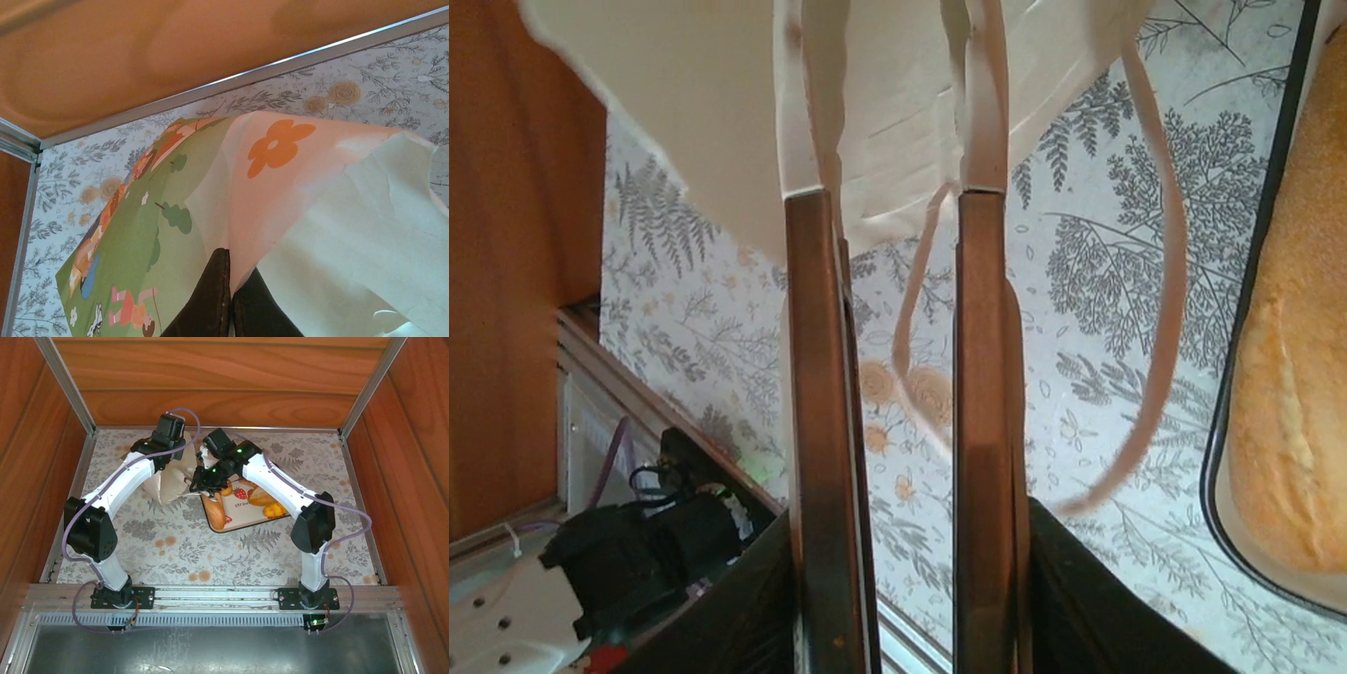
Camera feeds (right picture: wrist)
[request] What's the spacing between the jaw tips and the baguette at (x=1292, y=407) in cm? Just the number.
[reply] 14.7
